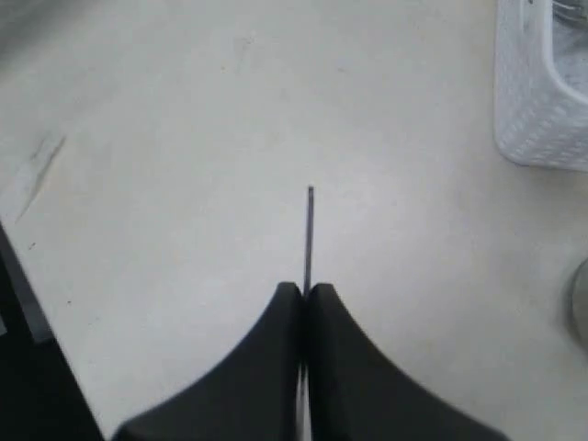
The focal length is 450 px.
which of the point at (166, 50) and the point at (123, 404) does the camera see from farther away
[1] the point at (166, 50)
[2] the point at (123, 404)
Answer:
[1] the point at (166, 50)
How much further from the camera does the point at (118, 16) appear to be than the point at (268, 283)?
[1] 9.8 cm
[2] 4.8 cm
Answer:
[2] 4.8 cm
I want to know how far the point at (118, 16) is from the point at (265, 290).
[1] 19.5 cm
[2] 33.5 cm
[3] 6.6 cm
[4] 11.4 cm
Answer:
[1] 19.5 cm
Can you see whether the point at (514, 346) or the point at (293, 347) is farther from the camera?
[1] the point at (514, 346)
[2] the point at (293, 347)
Answer:
[1] the point at (514, 346)
Looking at this photo, what's the depth of the point at (265, 290)?
[1] 23.7 cm
[2] 52.2 cm
Answer:
[1] 23.7 cm
